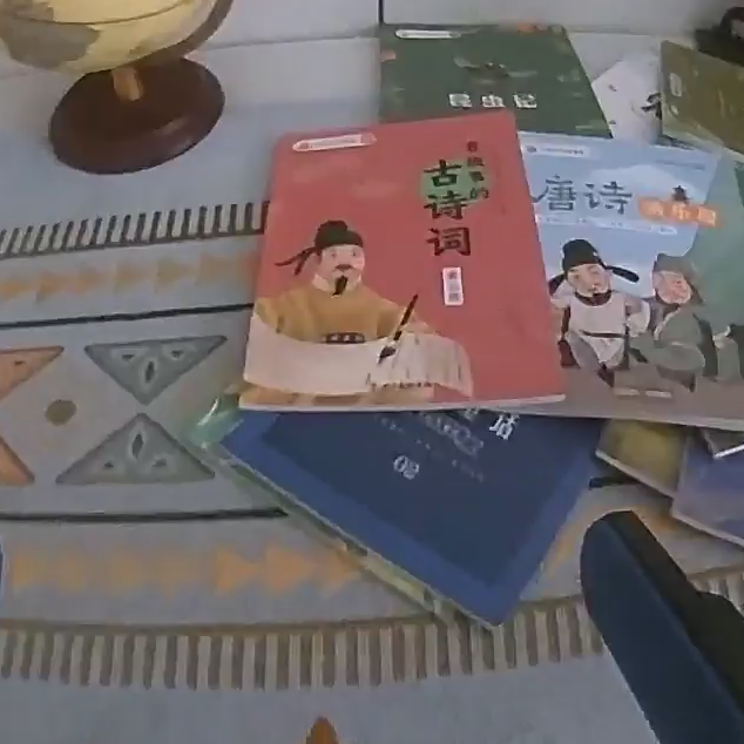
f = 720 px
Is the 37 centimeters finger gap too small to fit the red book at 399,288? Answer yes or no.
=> no
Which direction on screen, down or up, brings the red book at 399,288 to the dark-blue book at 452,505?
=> down
